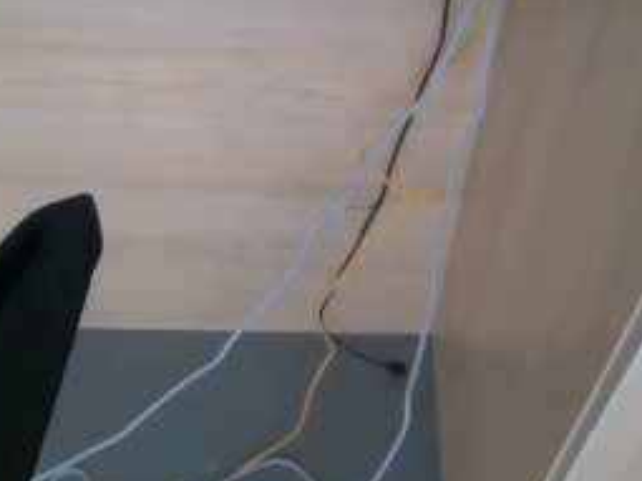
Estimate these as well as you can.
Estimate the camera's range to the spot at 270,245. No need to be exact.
approximately 114 cm
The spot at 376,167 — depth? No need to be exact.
approximately 102 cm
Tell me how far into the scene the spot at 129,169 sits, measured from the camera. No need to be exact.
approximately 105 cm
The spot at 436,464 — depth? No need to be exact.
approximately 114 cm
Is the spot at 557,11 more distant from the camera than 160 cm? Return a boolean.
false
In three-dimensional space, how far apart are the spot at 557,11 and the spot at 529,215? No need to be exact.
approximately 18 cm
